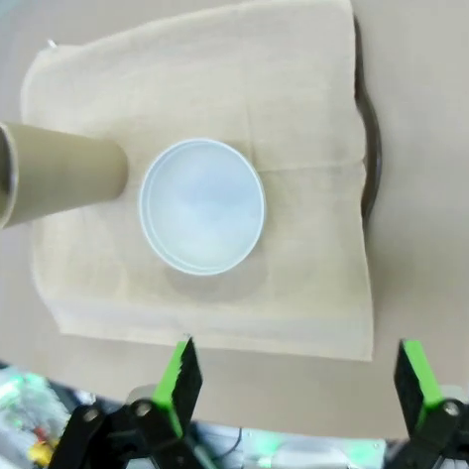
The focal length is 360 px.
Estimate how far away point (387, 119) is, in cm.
30.2
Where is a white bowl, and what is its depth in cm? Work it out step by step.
Position in the image: (200, 205)
Edge pixels: (202, 139), (202, 275)
Size in pixels = 275 − 139 = 136 px
Physical size ≈ 11.4 cm
Distance from the camera = focal length × physical size ÷ size in pixels = 360 × 11.4 ÷ 136 = 30.2 cm
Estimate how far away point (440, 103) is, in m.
0.290
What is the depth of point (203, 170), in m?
0.323
